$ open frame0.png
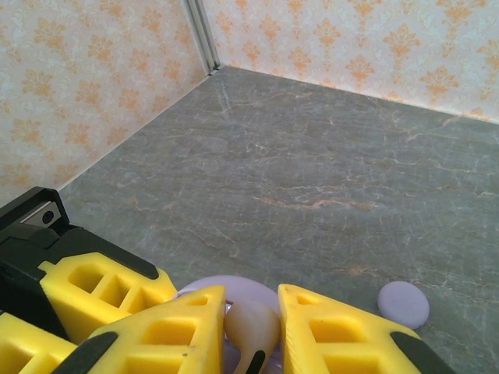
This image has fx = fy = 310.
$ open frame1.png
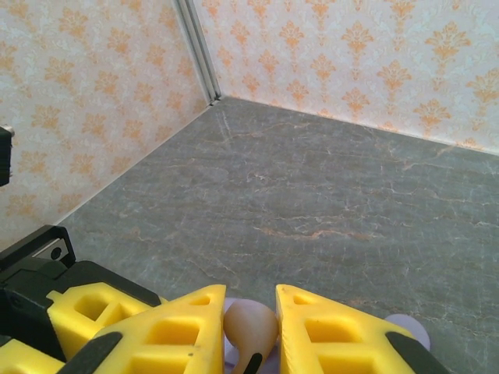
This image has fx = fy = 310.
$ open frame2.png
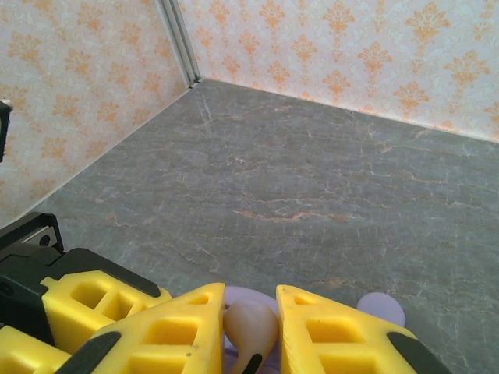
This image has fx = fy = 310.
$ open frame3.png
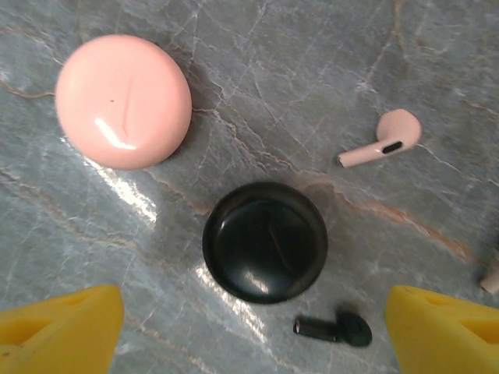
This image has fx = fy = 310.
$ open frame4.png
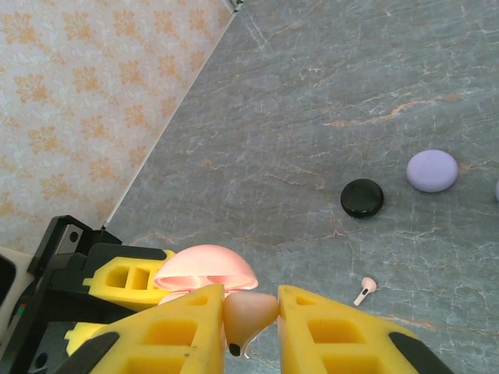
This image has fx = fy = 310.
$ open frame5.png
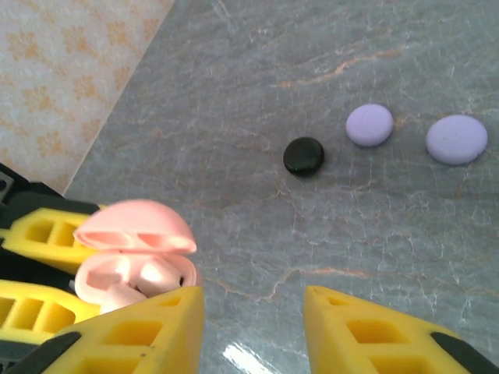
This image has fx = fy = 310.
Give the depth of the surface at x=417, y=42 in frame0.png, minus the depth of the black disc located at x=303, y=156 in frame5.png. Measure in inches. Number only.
5.9

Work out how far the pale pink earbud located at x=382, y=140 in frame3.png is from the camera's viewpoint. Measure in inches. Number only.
4.8

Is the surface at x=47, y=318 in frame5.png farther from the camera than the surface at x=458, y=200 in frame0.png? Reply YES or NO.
NO

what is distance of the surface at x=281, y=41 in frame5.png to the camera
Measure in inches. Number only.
18.4

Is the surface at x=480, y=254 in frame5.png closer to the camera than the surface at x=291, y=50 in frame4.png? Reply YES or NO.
YES

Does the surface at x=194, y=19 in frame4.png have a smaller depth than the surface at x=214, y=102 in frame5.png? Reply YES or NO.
NO

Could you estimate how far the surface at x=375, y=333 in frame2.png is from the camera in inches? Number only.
2.5

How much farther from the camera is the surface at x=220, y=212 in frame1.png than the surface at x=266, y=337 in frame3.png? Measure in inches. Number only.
15.3

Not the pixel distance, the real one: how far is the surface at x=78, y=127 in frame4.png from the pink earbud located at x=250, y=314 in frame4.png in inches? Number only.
25.6

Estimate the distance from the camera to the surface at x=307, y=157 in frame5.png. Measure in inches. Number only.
13.8

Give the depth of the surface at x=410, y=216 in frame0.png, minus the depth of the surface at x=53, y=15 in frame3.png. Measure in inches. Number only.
11.0

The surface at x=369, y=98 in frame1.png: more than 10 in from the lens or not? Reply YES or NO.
YES

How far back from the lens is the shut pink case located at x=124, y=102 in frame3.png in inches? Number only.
4.3

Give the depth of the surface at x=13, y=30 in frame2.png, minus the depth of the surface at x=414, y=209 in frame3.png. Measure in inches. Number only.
15.9

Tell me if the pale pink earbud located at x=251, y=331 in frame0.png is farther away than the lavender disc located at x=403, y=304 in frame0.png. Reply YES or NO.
NO

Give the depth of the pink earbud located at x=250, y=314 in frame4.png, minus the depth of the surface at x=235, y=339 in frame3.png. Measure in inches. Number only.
-2.1

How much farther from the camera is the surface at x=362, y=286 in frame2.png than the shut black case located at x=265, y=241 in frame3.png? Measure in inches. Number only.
9.8

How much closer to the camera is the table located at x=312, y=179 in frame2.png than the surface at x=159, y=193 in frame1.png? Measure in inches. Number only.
4.1

